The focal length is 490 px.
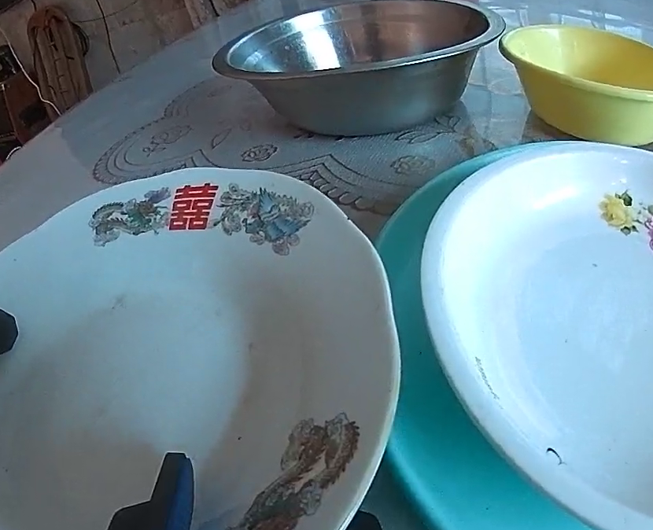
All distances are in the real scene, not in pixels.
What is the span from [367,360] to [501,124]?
0.198 metres

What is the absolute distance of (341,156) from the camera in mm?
255

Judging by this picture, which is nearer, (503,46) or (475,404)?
(475,404)

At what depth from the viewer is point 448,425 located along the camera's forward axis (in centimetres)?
11.7

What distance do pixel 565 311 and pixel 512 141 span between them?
0.425 feet

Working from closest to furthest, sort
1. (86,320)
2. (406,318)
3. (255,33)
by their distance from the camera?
(406,318)
(86,320)
(255,33)

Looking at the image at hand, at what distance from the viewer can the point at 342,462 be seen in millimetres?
93

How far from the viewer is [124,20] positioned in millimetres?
1484

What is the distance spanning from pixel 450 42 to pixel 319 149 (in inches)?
4.93

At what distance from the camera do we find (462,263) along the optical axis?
14.0 centimetres

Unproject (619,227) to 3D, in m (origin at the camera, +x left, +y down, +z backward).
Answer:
(-0.114, -0.019, -0.163)

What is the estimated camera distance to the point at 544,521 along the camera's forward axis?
0.306 ft

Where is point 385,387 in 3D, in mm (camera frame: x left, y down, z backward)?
(-13, 26, -101)

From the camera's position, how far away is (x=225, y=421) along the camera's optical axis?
0.135m

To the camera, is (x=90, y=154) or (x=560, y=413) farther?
(x=90, y=154)

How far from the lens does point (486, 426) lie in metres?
0.095

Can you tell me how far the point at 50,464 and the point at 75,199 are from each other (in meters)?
0.216

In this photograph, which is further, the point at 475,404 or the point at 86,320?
the point at 86,320

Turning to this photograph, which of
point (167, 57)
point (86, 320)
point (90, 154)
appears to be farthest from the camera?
point (167, 57)

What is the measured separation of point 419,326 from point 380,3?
0.911 feet

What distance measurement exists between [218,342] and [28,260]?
0.102m

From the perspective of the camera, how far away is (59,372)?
161 millimetres

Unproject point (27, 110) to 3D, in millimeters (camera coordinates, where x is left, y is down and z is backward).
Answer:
(1328, -774, -1849)
